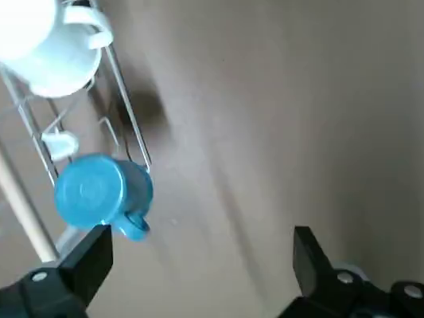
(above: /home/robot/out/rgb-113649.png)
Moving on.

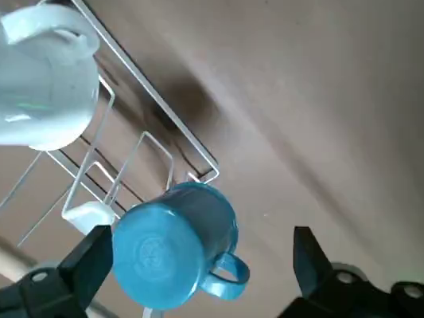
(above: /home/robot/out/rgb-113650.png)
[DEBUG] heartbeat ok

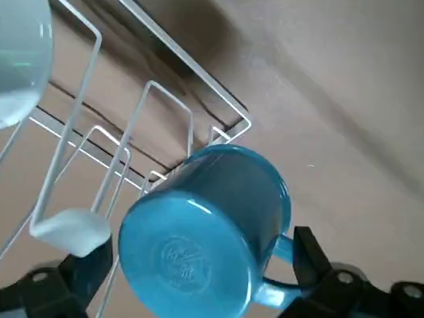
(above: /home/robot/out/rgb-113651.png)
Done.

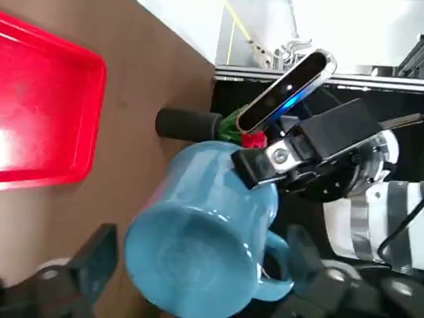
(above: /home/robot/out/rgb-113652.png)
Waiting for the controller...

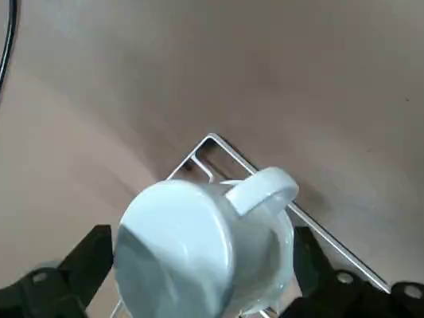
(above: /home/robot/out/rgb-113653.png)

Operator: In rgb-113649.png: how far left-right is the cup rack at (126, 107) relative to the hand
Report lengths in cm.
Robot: Left by 11.7 cm.
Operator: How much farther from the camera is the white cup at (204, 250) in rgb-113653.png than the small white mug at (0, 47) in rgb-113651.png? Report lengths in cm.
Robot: 2.7 cm.
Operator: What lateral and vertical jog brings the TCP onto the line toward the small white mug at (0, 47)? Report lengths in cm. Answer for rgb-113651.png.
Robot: Left by 5.9 cm, up by 8.4 cm.
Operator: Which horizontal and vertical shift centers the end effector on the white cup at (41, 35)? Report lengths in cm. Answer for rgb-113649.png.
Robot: Left by 11.7 cm, up by 10.9 cm.
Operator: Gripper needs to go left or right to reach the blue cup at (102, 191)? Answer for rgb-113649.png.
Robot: Left.
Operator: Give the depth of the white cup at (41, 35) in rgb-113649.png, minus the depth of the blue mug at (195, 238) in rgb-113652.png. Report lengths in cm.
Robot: 3.8 cm.
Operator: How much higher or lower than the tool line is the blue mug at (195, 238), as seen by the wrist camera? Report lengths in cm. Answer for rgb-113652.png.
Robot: Down by 1.2 cm.
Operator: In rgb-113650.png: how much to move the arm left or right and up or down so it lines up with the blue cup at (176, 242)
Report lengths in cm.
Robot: Left by 1.9 cm, down by 2.0 cm.
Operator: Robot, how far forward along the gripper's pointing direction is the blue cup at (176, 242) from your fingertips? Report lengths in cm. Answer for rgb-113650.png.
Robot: 2.7 cm.
